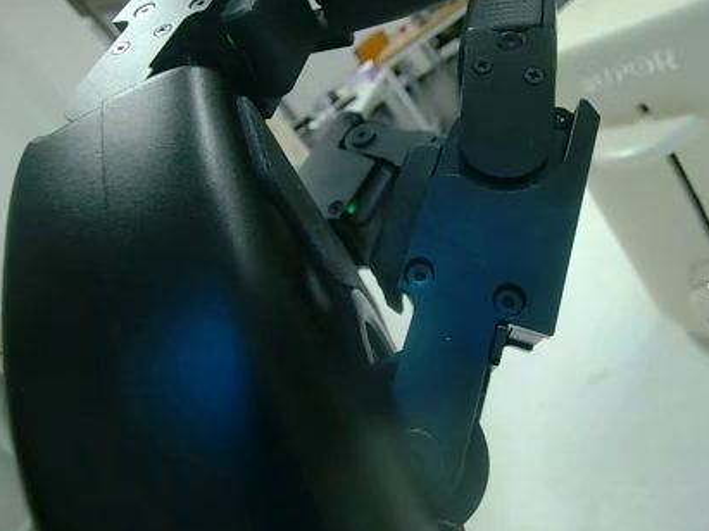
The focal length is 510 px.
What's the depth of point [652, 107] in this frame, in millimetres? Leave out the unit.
166
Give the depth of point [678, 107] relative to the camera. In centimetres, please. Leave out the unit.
15.9
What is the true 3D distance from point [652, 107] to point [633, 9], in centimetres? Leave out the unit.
3.4
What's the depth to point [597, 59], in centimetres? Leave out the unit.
16.9
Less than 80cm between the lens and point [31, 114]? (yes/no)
No
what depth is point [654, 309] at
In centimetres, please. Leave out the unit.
27.6
